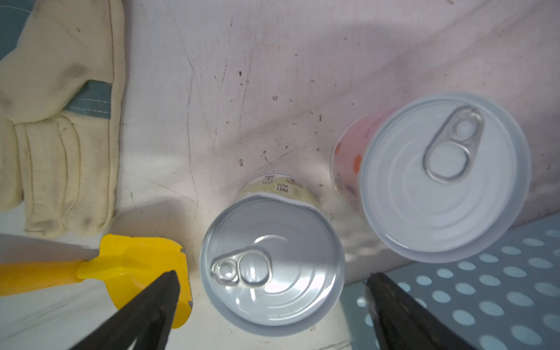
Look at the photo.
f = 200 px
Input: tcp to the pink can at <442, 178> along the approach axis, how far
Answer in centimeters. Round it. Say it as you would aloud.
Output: Two centimetres
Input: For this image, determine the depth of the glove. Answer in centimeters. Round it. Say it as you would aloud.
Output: Fourteen centimetres
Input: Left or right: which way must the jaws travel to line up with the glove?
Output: Left
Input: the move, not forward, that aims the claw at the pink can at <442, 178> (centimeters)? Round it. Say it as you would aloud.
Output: Right by eight centimetres / up by four centimetres
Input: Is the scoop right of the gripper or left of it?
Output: Left
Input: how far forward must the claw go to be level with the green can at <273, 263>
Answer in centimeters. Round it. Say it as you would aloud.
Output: One centimetre
